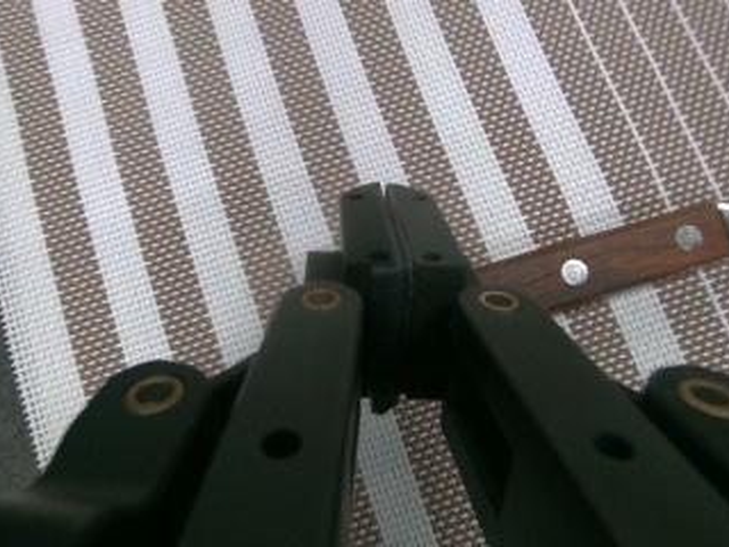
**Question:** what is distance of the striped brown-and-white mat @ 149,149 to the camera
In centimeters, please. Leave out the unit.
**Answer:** 11.9

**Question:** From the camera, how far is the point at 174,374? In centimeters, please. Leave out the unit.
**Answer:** 6.4

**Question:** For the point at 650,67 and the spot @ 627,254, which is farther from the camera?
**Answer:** point at 650,67

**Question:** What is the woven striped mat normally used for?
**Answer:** A mat of this kind is normally used to protect a table surface beneath dishes and utensils.

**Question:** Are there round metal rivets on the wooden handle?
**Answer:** Yes, round metal rivets are visible on the wooden handle.

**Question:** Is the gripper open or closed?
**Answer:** The gripper is closed, with its two fingertips brought together.

